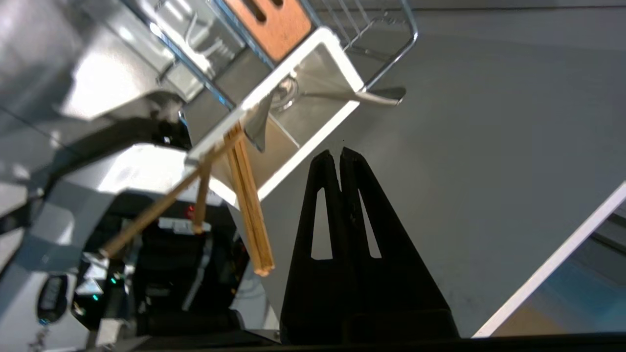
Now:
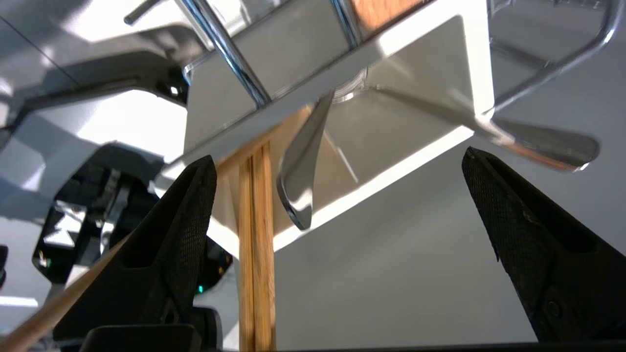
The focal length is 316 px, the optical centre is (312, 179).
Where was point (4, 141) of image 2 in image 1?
[39, 208]
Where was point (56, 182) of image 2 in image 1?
[84, 233]
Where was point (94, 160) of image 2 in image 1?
[112, 208]
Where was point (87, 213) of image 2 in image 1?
[109, 261]
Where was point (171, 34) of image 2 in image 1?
[152, 100]
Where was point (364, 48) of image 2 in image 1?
[277, 69]
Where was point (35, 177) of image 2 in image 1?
[68, 232]
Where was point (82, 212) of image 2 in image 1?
[105, 259]
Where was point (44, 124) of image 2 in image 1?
[70, 186]
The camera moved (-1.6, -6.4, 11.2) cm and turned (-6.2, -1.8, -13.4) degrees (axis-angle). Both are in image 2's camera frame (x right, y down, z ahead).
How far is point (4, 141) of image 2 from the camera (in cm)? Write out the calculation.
Match in image 1: (39, 208)
Lens distortion: small
Corrected for the turn = (39, 208) rotated by (6.2, 1.8, 13.4) degrees = (59, 112)
Disparity in x = 59 - 4 = 55 px
Pixels from centre = 59 - 312 = -253 px
Depth = (focal length · move right - pixels from centre · move ahead) / disparity = (316 · (-1.6) - (-253) · 11.2) / 55 = (-505.6 - (-2833.6)) / 55 = 2328 / 55 = 42.3 cm
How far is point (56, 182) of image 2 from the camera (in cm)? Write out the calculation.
Match in image 1: (84, 233)
Lens distortion: small
Corrected for the turn = (84, 233) rotated by (6.2, 1.8, 13.4) degrees = (97, 146)
Disparity in x = 97 - 56 = 41 px
Pixels from centre = 97 - 312 = -215 px
Depth = (focal length · move right - pixels from centre · move ahead) / disparity = (316 · (-1.6) - (-215) · 11.2) / 41 = (-505.6 - (-2408)) / 41 = 1902.4 / 41 = 46.4 cm
